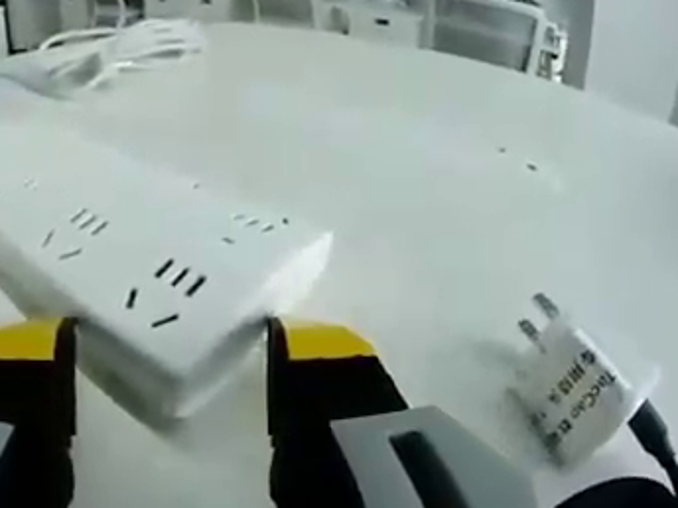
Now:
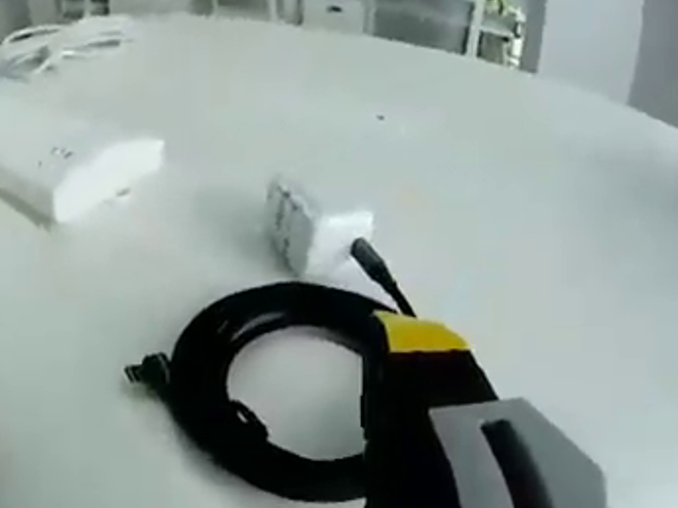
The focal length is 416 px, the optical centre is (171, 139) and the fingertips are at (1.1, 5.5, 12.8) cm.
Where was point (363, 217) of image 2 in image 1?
[655, 376]
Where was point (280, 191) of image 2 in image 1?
[581, 352]
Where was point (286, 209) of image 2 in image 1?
[587, 378]
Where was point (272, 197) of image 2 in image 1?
[561, 356]
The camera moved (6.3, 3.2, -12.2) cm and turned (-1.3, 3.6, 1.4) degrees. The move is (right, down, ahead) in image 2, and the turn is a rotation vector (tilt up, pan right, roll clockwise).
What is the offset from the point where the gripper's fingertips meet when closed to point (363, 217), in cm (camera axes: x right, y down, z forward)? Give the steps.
Match in image 1: (655, 376)
Lens distortion: too large to triangulate
Depth by eye ≈ 16.9 cm
Right of the camera ≈ 8.6 cm
Down from the camera ≈ 3.5 cm
From the fingertips = (right, down, depth) - fingertips = (8.6, 3.5, 16.9) - (1.1, 5.5, 12.8) = (7.5, -2.0, 4.1) cm
Would closing now pinch that exact spot? no
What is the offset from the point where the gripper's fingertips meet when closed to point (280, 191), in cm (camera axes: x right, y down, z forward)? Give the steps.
Match in image 1: (581, 352)
Lens distortion: too large to triangulate
Depth by eye ≈ 19.4 cm
Right of the camera ≈ 5.3 cm
Down from the camera ≈ 2.5 cm
From the fingertips = (right, down, depth) - fingertips = (5.3, 2.5, 19.4) - (1.1, 5.5, 12.8) = (4.2, -3.0, 6.6) cm
Would closing now pinch that exact spot? no
